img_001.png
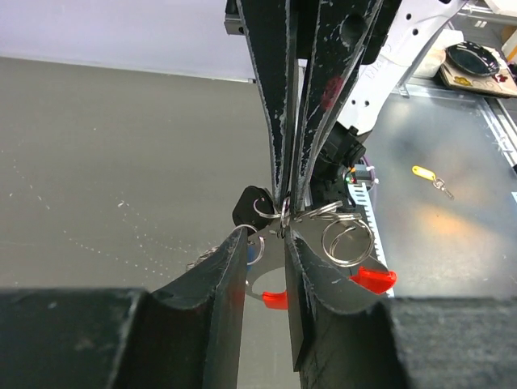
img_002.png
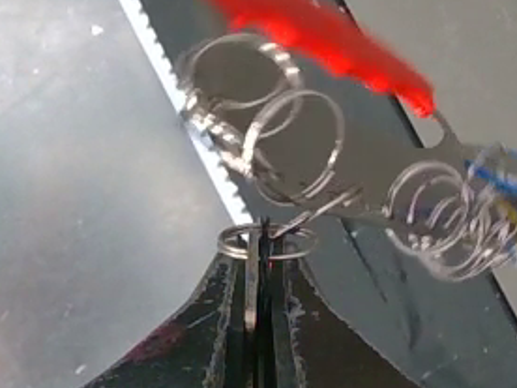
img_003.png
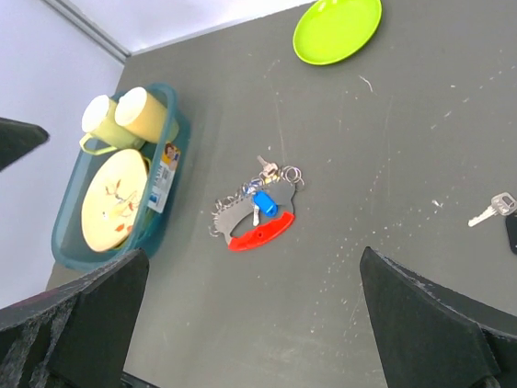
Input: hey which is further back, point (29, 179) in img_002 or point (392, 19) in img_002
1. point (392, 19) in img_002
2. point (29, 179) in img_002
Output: 2.
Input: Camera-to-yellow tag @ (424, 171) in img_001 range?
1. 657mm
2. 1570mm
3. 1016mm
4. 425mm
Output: 1.
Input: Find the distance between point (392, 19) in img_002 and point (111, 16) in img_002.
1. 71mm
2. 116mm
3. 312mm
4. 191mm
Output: 4.
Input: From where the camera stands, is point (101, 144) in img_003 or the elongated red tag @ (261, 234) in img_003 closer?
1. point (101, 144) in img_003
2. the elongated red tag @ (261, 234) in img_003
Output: 2.
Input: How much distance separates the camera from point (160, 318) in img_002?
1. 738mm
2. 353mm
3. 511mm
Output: 3.
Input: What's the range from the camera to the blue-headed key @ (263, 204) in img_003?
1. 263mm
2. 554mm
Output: 2.
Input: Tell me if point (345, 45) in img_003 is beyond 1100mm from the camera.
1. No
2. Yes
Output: 1.
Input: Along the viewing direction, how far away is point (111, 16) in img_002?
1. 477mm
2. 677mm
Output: 1.
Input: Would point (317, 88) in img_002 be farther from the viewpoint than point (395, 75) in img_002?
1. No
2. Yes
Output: 2.
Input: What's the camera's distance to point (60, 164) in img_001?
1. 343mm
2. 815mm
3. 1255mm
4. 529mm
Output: 4.
